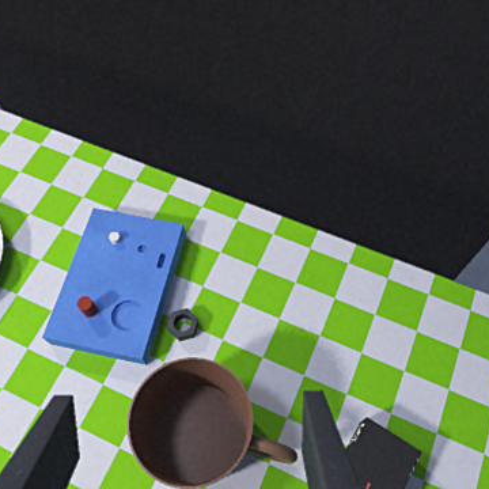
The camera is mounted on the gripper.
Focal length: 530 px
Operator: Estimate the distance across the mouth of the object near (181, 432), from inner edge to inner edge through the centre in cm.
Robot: 9.1 cm
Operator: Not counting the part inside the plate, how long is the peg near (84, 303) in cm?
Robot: 2.0 cm
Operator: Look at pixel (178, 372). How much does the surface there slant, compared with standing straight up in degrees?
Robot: 4°
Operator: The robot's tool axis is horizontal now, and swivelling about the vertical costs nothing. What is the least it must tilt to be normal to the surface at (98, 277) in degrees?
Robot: 90°
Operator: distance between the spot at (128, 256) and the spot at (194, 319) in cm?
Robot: 9.1 cm
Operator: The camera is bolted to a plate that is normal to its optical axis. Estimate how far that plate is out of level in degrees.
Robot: 27°
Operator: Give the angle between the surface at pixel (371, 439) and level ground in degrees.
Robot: 0°
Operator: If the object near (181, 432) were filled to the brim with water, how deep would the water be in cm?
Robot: 7.1 cm
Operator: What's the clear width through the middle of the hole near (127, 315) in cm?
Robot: 3.0 cm
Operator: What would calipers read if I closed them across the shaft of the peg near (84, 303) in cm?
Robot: 1.3 cm
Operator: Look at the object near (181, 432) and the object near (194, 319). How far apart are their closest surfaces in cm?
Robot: 4.2 cm
